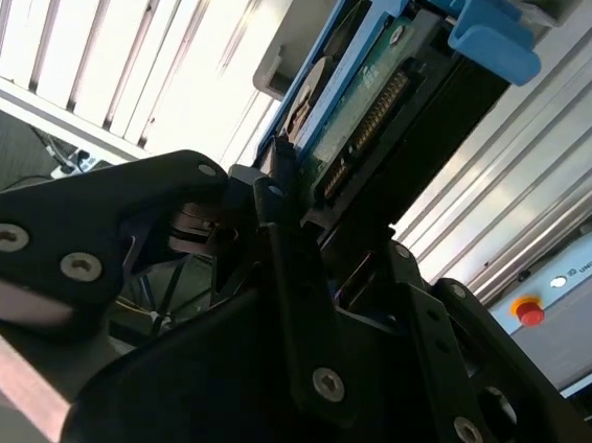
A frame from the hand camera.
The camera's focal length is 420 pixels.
- What's the camera depth reading for the spot at pixel (0, 304)? No need to be exact.
- 0.06 m
- how far past the spot at pixel (364, 416) is the spot at pixel (109, 54), depth-wise
No need to be exact.
- 0.33 m
- How far is the spot at pixel (364, 416) from the spot at pixel (0, 304)? No need to be exact.
- 0.06 m
- Please estimate how far the spot at pixel (101, 18) lies from the spot at pixel (337, 341). No need to be exact.
- 0.42 m
- How far does the spot at pixel (89, 292) lie from the point of view of this shot? No need to be exact.
- 0.06 m
- I'd like the distance from the camera to the spot at pixel (101, 18). No need to be exact.
- 0.38 m
